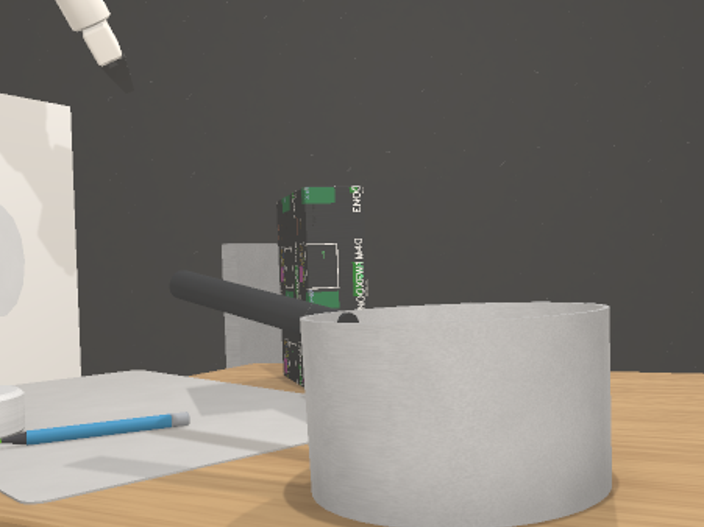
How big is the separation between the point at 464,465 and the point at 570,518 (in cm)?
5.8

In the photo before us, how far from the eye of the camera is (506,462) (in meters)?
0.355

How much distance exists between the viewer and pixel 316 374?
0.401 meters

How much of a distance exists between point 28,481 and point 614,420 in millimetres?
399

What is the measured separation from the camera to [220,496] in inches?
17.15

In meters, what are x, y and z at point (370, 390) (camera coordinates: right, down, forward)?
(0.009, 0.060, 0.369)

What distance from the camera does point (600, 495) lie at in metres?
0.384

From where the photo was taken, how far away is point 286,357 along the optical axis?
0.912 metres

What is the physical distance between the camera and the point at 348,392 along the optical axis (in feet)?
1.241

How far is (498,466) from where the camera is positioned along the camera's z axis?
1.163ft

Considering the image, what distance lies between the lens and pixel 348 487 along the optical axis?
382 millimetres

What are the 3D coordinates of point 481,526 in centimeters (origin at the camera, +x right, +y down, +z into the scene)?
(5.9, 12.0, 35.5)

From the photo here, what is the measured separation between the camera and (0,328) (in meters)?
1.174

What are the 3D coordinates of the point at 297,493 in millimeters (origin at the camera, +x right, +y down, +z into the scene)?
(-29, 125, 432)
